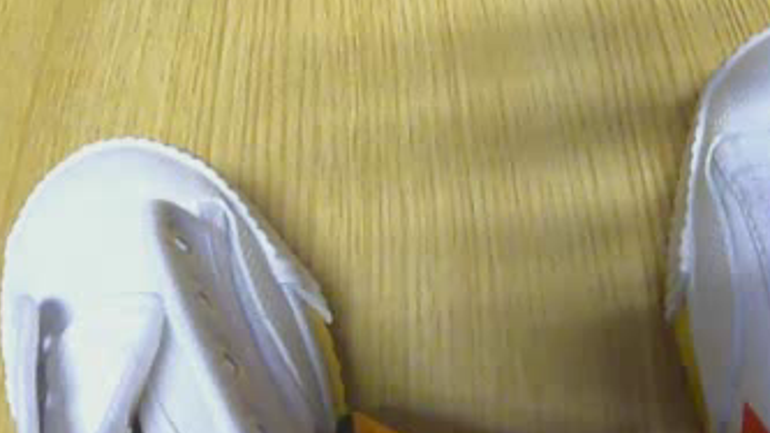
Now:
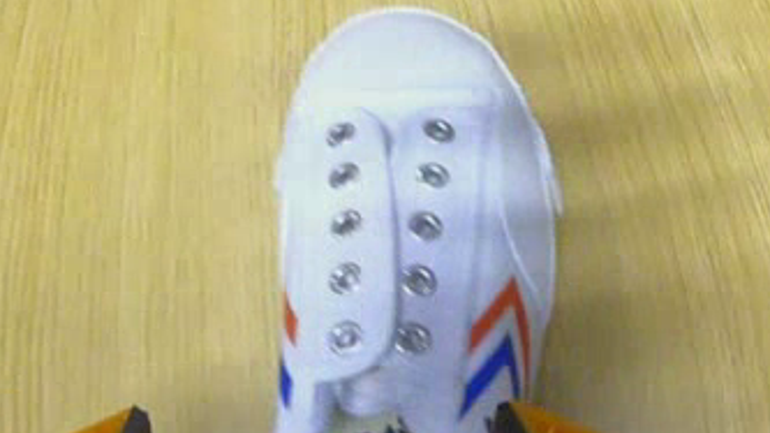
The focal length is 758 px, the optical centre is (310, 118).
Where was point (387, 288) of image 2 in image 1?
out of view
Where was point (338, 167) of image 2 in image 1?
out of view
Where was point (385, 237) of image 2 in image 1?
out of view
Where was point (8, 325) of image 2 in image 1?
out of view
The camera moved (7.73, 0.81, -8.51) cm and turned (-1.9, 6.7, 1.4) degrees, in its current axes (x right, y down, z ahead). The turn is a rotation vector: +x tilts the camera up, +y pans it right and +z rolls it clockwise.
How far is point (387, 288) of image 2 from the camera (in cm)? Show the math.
Match in image 1: out of view, so can't triangulate
Depth by eye ≈ 18.6 cm
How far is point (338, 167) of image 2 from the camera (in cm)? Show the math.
Match in image 1: out of view, so can't triangulate
Depth by eye ≈ 21.5 cm
